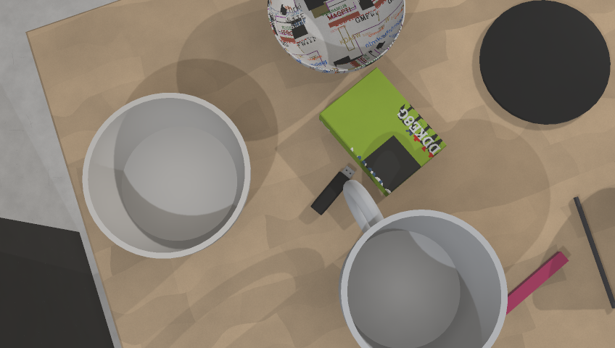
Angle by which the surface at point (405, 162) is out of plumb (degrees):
90
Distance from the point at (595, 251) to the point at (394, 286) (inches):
5.9
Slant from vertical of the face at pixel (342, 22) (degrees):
90
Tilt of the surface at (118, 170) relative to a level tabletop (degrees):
67
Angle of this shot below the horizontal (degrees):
80
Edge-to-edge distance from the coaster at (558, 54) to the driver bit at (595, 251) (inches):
2.3
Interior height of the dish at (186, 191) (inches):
1.6
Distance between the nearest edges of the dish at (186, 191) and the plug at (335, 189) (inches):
1.9
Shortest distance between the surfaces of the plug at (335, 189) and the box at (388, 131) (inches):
0.2
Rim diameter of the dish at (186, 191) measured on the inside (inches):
4.2
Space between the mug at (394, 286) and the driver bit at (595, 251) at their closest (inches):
3.9
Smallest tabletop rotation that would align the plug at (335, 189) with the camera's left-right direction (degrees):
50
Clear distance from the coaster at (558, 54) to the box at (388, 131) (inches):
2.3
